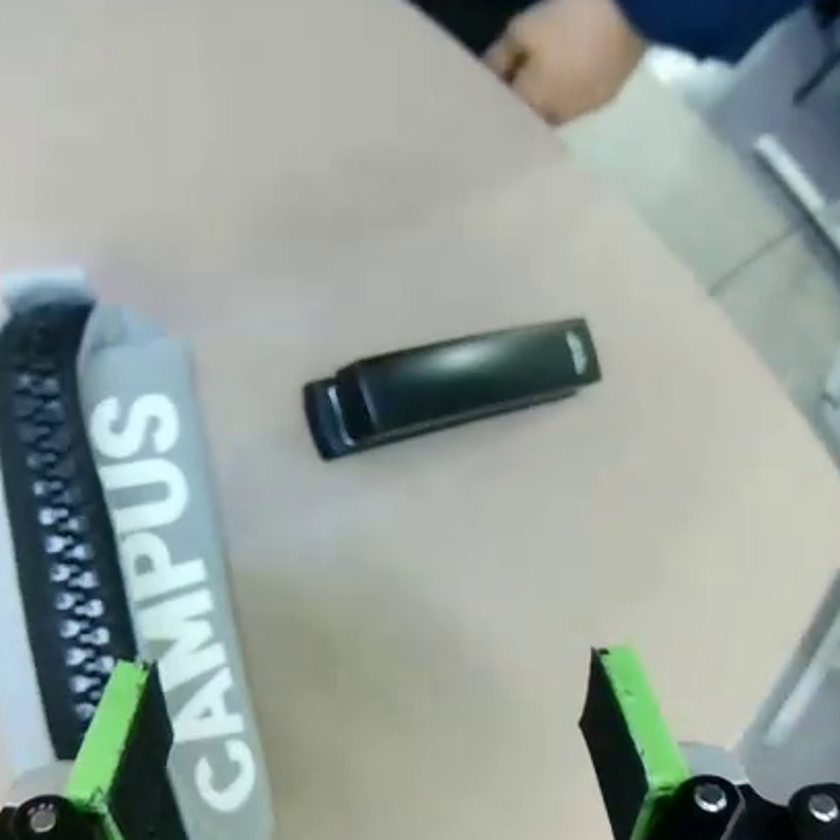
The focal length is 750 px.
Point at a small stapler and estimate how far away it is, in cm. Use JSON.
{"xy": [453, 388], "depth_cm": 26.4}
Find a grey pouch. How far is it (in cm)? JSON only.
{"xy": [116, 571], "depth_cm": 20.1}
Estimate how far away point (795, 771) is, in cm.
137.4
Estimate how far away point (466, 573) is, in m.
0.31
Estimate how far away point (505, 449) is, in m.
0.32
